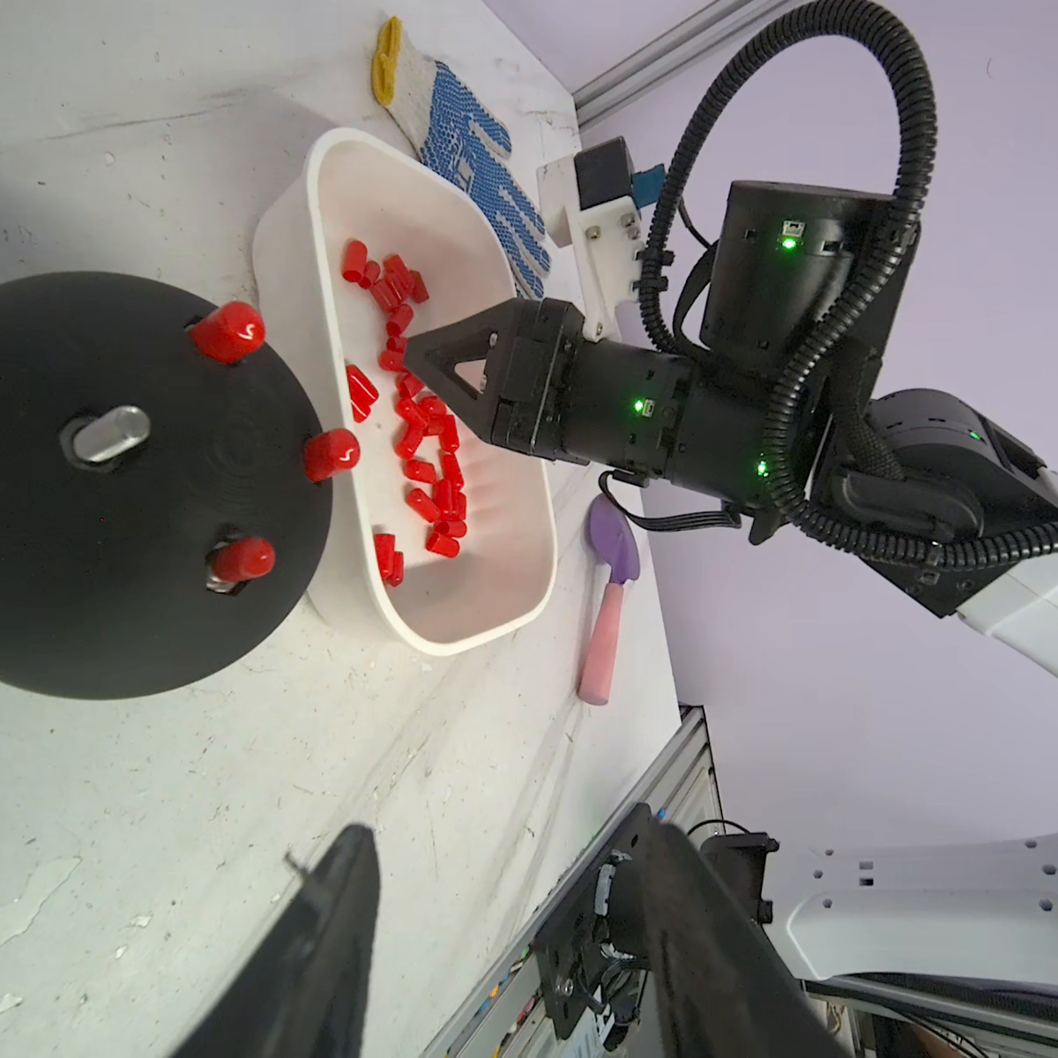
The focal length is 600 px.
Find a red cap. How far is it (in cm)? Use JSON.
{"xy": [227, 336], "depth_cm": 15.3}
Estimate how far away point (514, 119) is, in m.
0.576
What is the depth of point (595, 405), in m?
0.280
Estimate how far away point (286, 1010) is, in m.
0.060
